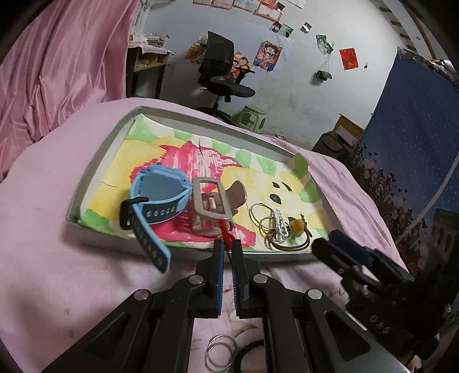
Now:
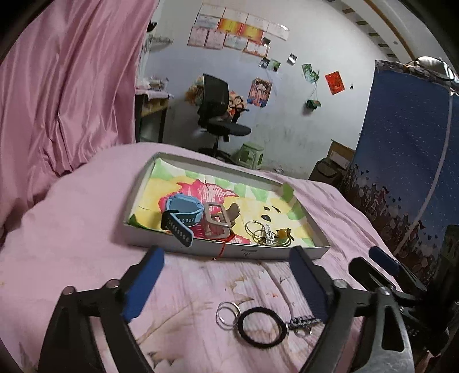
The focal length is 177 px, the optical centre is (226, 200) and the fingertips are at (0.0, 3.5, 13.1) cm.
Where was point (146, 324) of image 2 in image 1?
out of view
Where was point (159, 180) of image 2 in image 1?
[137, 143]
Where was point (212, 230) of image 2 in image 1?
[203, 221]
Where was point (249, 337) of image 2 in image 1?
out of view
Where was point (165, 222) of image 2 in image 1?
[125, 218]
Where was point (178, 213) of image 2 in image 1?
[146, 203]
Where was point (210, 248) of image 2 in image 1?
[198, 256]
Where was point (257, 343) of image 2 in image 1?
out of view
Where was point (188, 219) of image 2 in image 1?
[165, 209]
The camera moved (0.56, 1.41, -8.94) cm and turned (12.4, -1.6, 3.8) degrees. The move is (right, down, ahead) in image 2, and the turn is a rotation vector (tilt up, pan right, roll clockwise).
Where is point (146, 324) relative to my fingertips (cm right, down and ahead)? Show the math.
Same point in image 1: out of view, so can't triangulate
Depth ≈ 11.3 cm
Right of the camera ≈ -6.9 cm
Down from the camera ≈ 10.7 cm
Offset = (right, down, depth) - fingertips = (-6.9, 10.7, 11.3) - (0.0, 3.5, 13.1) = (-6.9, 7.2, -1.8) cm
Between the fingers? no
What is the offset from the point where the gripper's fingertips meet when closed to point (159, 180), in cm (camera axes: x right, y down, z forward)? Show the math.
Same point in image 1: (137, 143)
Lens distortion: too large to triangulate
Depth ≈ 32.7 cm
Right of the camera ≈ -13.2 cm
Down from the camera ≈ -3.8 cm
Offset = (right, down, depth) - fingertips = (-13.2, -3.8, 32.7) - (0.0, 3.5, 13.1) = (-13.2, -7.3, 19.6) cm
Between the fingers? no
